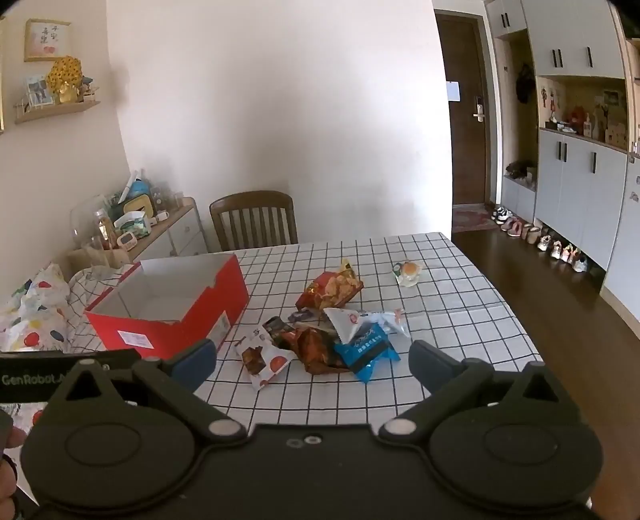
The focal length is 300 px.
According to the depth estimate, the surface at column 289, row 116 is forty-six inches from the camera.
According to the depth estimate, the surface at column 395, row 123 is forty-five inches from the camera.
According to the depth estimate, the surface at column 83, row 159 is thirty-seven inches from the camera.
